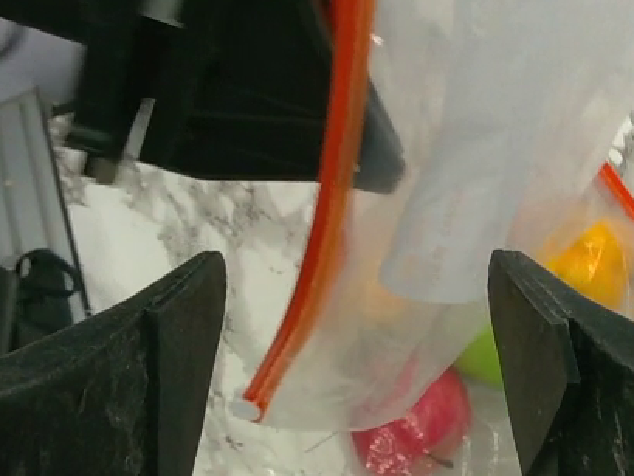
the zipper strip @ (335, 123) fingertip range:
44 mm.
